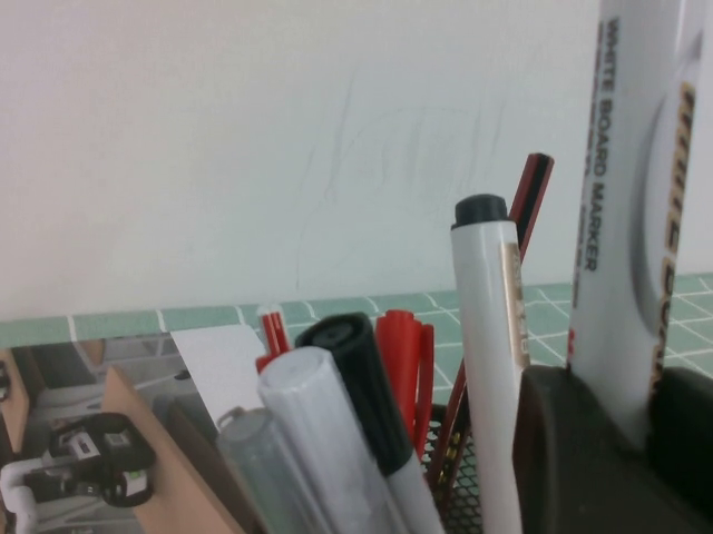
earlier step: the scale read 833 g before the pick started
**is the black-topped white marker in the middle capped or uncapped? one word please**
capped

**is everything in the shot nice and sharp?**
no, the picture is a bit soft, and the things closest to the camera are blurry.

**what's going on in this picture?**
a dark gripper is holding a whiteboard marker next to a bunch of other markers and pens, with a green gridded surface and a pale wall behind.

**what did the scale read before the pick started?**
it read 833 g.

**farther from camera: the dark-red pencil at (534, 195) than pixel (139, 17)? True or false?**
False.

